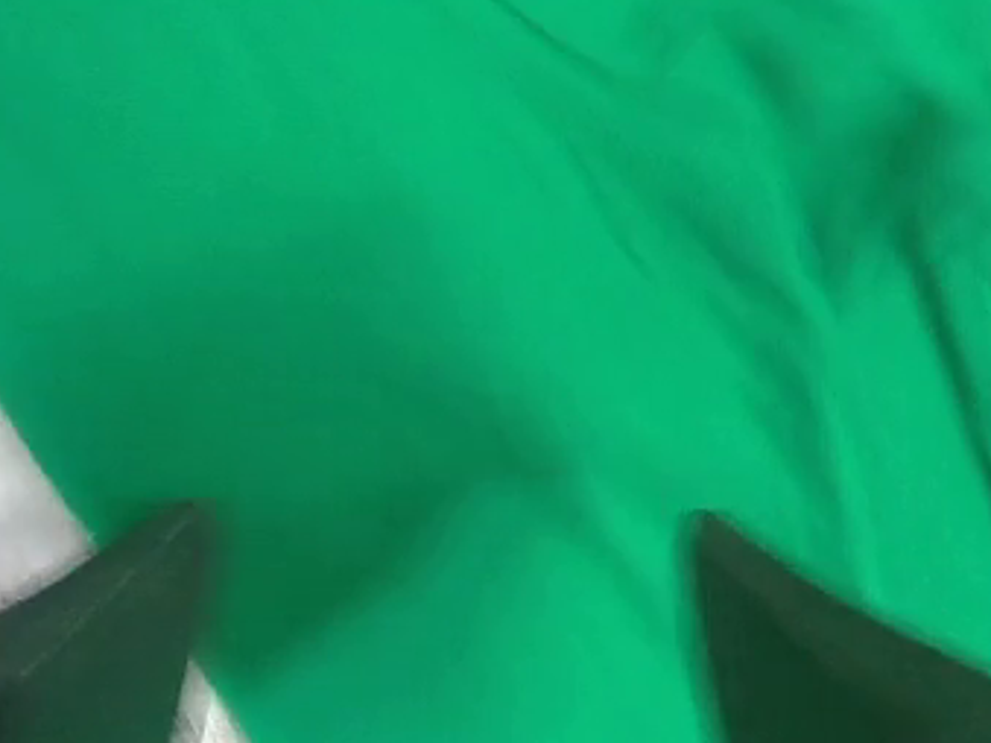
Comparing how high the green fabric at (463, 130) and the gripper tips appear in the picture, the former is higher.
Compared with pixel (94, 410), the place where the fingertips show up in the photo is lower.
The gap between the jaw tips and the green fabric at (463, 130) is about 5.4 centimeters.
